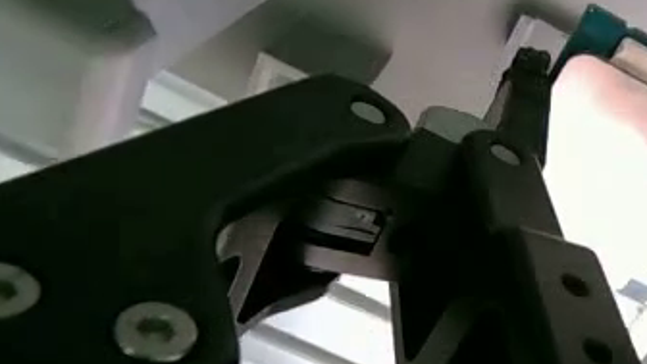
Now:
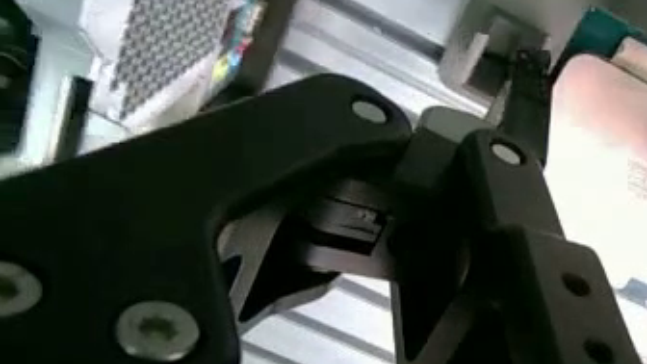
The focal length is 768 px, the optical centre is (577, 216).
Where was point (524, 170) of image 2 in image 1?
on the gripper
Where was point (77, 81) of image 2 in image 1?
out of view
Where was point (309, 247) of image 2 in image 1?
on the gripper
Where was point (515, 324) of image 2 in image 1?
on the gripper
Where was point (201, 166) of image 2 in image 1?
on the gripper
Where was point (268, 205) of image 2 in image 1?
on the gripper
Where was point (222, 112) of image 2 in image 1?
on the gripper
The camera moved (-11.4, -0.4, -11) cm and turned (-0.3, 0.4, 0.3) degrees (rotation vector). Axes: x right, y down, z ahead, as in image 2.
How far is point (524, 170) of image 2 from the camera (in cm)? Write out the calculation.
In image 1: it moves with the camera, so can't triangulate
Depth ≈ 10.7 cm
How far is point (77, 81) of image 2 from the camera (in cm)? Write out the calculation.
In image 1: out of view, so can't triangulate
Depth ≈ 22.4 cm
